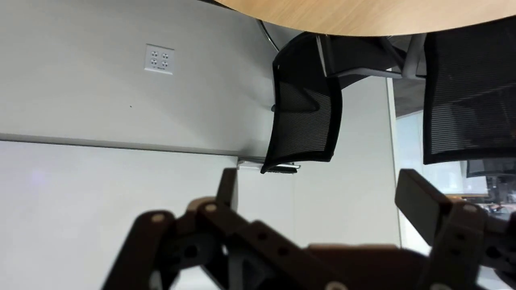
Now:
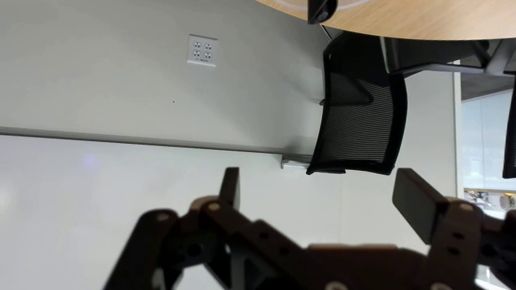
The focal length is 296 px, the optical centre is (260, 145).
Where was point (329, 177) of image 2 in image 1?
[281, 178]
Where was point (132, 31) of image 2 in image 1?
[88, 39]
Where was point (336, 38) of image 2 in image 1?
[283, 49]
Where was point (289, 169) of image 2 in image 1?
[244, 170]
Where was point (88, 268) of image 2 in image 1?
[38, 275]
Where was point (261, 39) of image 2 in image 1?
[215, 51]
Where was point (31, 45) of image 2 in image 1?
out of view
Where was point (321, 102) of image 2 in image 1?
[272, 108]
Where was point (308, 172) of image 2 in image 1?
[262, 171]
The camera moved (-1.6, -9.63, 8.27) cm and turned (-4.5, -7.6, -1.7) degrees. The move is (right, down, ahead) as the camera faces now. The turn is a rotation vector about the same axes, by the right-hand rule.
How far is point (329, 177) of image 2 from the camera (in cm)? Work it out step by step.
Match in image 1: (281, 178)
Lens distortion: small
Corrected for the turn = (281, 178) rotated by (4.5, 7.6, 1.7) degrees = (320, 156)
Disparity in y = 156 - 177 = -21 px
Pixels from centre = 156 - 145 = 11 px
Depth = (focal length * move down - pixels from centre * move ahead) / disparity = (296 * (-9.63) - 11 * 8.27) / (-21) = (-2850.48 - 90.97) / (-21) = -2941.45 / (-21) = 140.1 cm
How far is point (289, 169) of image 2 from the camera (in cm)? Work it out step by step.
Match in image 1: (244, 170)
Lens distortion: small
Corrected for the turn = (244, 170) rotated by (4.5, 7.6, 1.7) degrees = (283, 147)
Disparity in y = 147 - 169 = -22 px
Pixels from centre = 147 - 145 = 2 px
Depth = (focal length * move down - pixels from centre * move ahead) / disparity = (296 * (-9.63) - 2 * 8.27) / (-22) = (-2850.48 - 16.54) / (-22) = -2867.02 / (-22) = 130.3 cm
